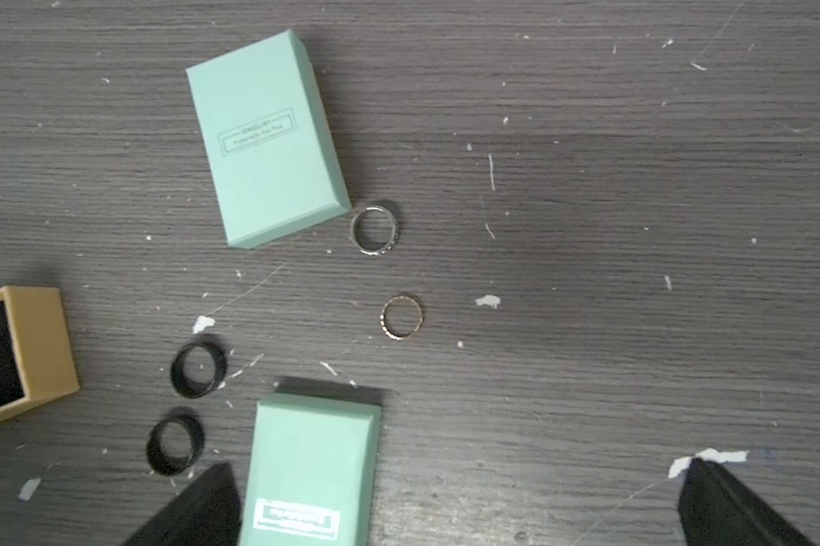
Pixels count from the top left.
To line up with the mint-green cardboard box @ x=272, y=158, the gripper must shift left.
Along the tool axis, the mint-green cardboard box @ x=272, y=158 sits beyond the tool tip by 127 mm.
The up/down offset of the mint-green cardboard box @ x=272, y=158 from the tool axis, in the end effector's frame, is 20 mm up.
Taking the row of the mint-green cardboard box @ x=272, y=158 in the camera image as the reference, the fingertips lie below it.
